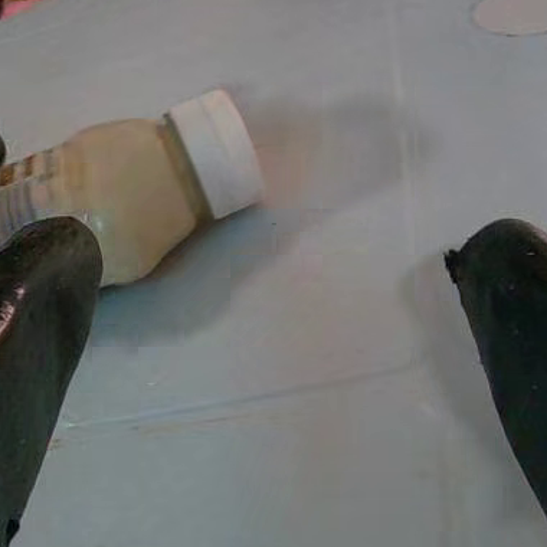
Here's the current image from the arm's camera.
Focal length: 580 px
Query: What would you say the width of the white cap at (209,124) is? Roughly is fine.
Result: About 0.02 m, judging by the image.
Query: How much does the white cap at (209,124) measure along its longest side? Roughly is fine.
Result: About 0.04 m, I think.
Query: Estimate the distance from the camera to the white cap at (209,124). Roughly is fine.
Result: It's about 0.18 m away.
